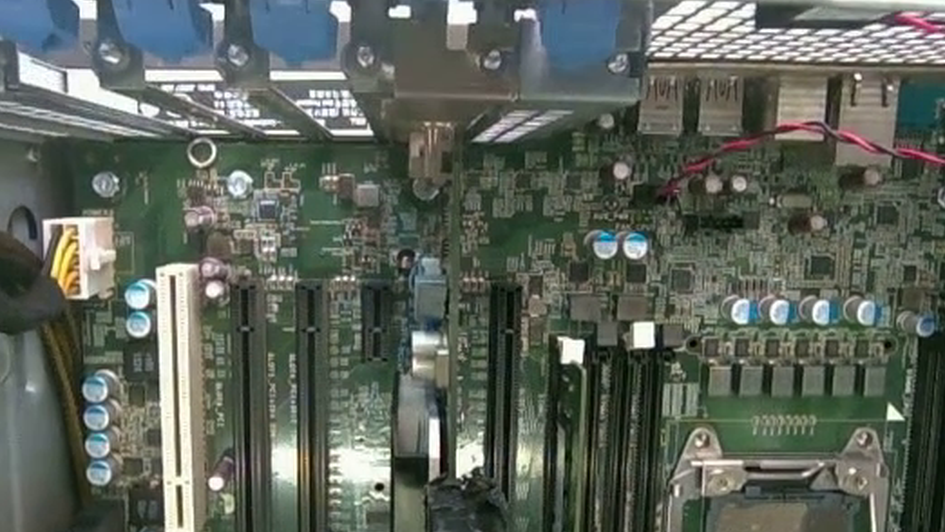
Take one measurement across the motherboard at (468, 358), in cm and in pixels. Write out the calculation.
Physical size ≈ 27.5 cm
Opposite edges: (86, 353), (921, 364)
Size in pixels = √((921 - 86)² + (364 - 353)²) = 835 px
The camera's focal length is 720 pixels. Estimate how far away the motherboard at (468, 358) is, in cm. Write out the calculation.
Depth = focal length · physical size / size in pixels = 720 · 27.5 / 835 = 23.7 cm
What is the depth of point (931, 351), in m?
0.23
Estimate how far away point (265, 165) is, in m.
0.22
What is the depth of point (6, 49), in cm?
11.4
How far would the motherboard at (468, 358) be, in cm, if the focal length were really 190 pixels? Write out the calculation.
Depth = focal length · physical size / size in pixels = 190 · 27.5 / 835 = 6.3 cm
